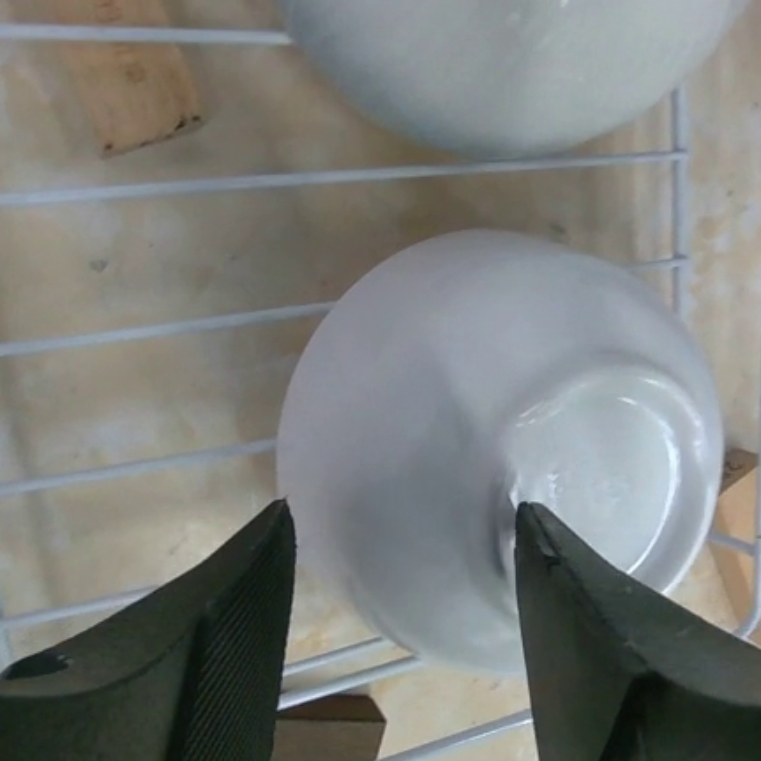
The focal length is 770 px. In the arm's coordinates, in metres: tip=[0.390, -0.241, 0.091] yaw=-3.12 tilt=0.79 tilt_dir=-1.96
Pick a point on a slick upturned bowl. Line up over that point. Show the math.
Slick upturned bowl: pixel (422, 389)
Spot straight below the gripper: (406, 522)
Gap right in the picture ≈ 0.004 m
Gap up in the picture ≈ 0.026 m
Picture right, in the arm's axes = (cos(yaw), sin(yaw)) = (cos(-3.12), sin(-3.12)) = (-1.000, -0.022)
Picture up, in the arm's axes = (-sin(yaw), cos(yaw)) = (0.022, -1.000)
Move = gap right × picture right + gap up × picture up = 0.004 × (-1.000, -0.022) + 0.026 × (0.022, -1.000) = (-0.003, -0.026) m
Goal = tip + move = (0.390, -0.241) + (-0.003, -0.026) = (0.387, -0.267) m
Distance to move = √((-0.003)² + (-0.026)²) = 0.026 m
Lined up to begin with (within 0.02 m)? 0.026 ≥ 0.02, so no
